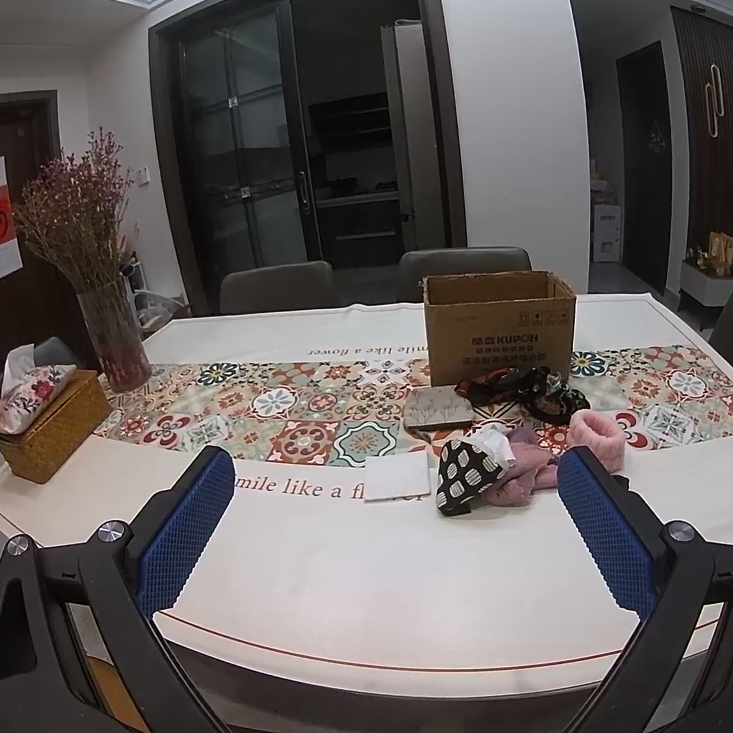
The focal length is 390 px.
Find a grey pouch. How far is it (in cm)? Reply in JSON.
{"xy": [439, 408], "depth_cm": 56.5}
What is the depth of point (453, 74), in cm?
139.2
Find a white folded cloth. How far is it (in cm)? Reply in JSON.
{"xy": [397, 476], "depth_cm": 46.6}
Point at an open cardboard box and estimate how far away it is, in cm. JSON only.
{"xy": [499, 322], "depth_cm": 56.1}
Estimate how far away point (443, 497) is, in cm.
40.2
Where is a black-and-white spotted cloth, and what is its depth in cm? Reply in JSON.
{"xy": [462, 475], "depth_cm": 39.5}
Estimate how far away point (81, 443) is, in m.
0.556
